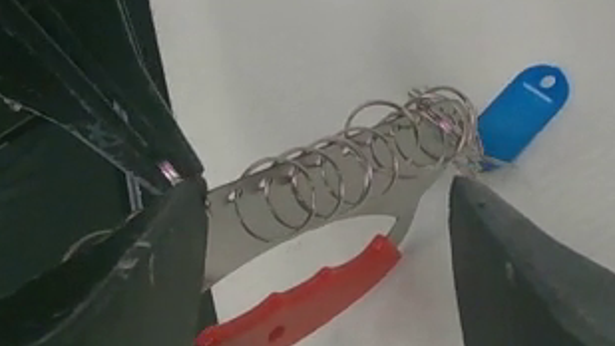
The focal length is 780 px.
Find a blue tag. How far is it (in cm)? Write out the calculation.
Location: (534, 98)
Endpoints: (483, 152), (559, 70)
Size in pixels = √((559 − 483)² + (152 − 70)²) = 112 px
Real size ≈ 4.3 cm
Distance = focal length × real size ÷ size in pixels = 780 × 4.3 ÷ 112 = 29.9 cm
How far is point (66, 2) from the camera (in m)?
0.14
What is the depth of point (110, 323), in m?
0.09
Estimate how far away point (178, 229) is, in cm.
12.4
